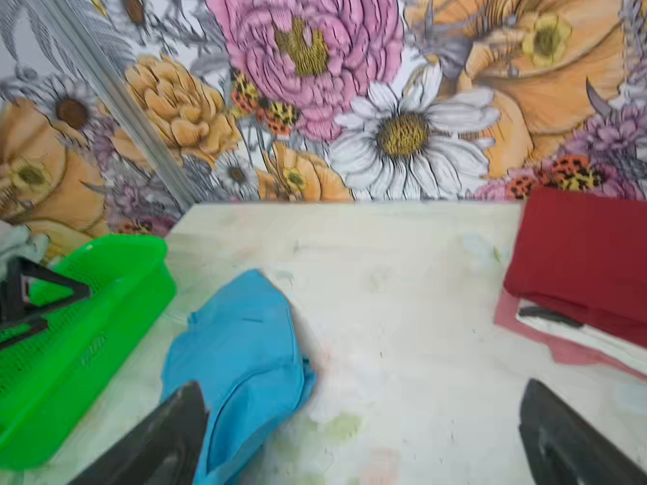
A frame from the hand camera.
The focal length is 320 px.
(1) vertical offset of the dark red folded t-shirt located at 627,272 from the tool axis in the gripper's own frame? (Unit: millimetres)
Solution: It's 143mm down.
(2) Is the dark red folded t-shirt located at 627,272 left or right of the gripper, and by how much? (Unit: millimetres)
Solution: Probably 319mm right.
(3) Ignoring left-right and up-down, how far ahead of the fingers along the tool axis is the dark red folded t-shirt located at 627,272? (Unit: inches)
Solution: 9.7in forward.
